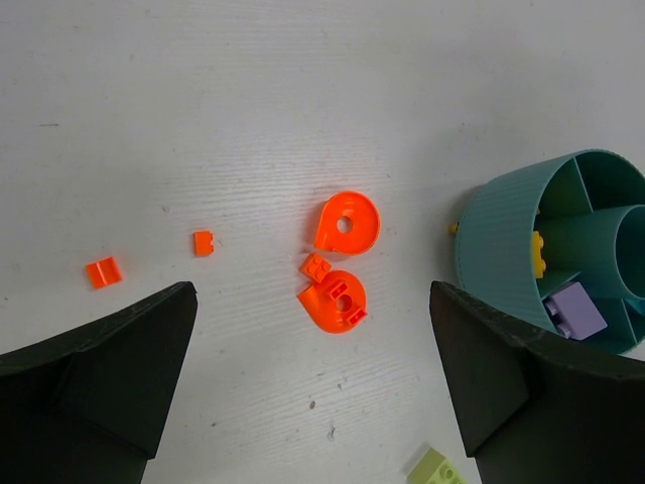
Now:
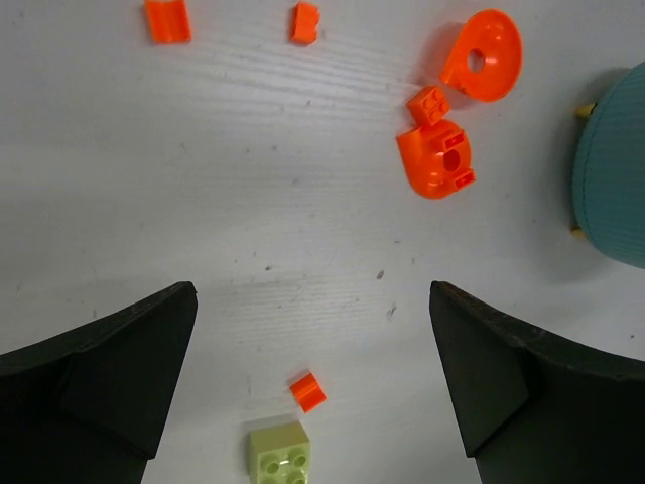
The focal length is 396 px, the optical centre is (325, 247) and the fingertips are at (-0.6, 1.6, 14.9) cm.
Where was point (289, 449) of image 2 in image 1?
out of view
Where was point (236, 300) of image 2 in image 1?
[193, 458]
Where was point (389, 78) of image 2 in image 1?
[279, 255]
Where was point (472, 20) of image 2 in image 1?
[328, 203]
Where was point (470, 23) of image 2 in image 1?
[327, 205]
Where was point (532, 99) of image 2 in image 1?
[406, 232]
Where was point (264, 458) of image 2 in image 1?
out of view
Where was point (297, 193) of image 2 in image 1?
[225, 359]
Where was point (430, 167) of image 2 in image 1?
[330, 311]
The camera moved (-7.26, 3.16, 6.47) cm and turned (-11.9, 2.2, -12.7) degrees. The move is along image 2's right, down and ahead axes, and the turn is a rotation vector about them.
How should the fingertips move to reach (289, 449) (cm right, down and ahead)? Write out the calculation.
Match in image 1: out of view, so can't triangulate
Estimated depth ~ 22.2 cm
Right of the camera = (x - centre x) * depth / focal length = (289 - 325) * 22.2 / 396 = -2.0 cm
Down from the camera = (y - centre y) * depth / focal length = (449 - 247) * 22.2 / 396 = 11.3 cm
Offset = (right, down, depth) - fingertips = (-2.0, 11.3, 22.2) - (-0.6, 1.6, 14.9) = (-1.4, 9.7, 7.3) cm
Between the fingers? no
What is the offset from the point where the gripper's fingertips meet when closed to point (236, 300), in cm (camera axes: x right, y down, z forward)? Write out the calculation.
Match in image 1: (193, 458)
Lens distortion: small
Corrected for the turn = (193, 458) rotated by (11.9, -2.2, 12.7) degrees = (154, 332)
Disparity in x = 154 - 236 = -82 px
Pixels from centre = 154 - 325 = -171 px
Depth = (focal length * move right - pixels from centre * move ahead) / disparity = (396 * (-7.26) - (-171) * 6.47) / (-82) = (-2874.96 - (-1106.37)) / (-82) = -1768.59 / (-82) = 21.6 cm
Right of the camera = (x - centre x) * depth / focal length = (236 - 325) * 21.6 / 396 = -4.9 cm
Down from the camera = (y - centre y) * depth / focal length = (300 - 247) * 21.6 / 396 = 2.9 cm
Offset = (right, down, depth) - fingertips = (-4.9, 2.9, 21.6) - (-0.6, 1.6, 14.9) = (-4.3, 1.3, 6.7) cm
Between the fingers? no
